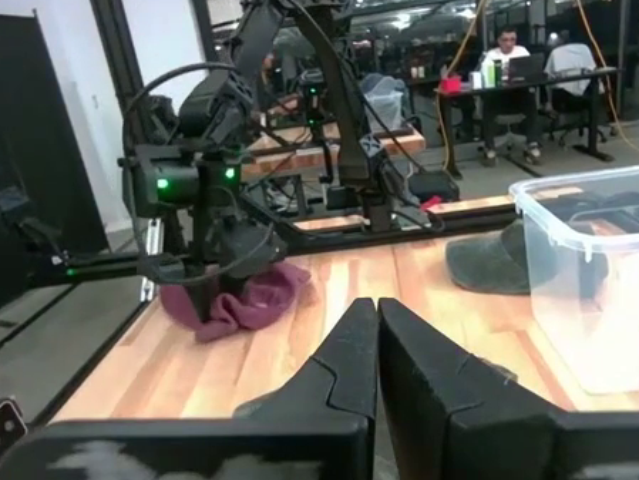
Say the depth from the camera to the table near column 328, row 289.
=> Estimated at 64.9 centimetres.
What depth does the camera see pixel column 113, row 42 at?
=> Estimated at 70.8 centimetres.
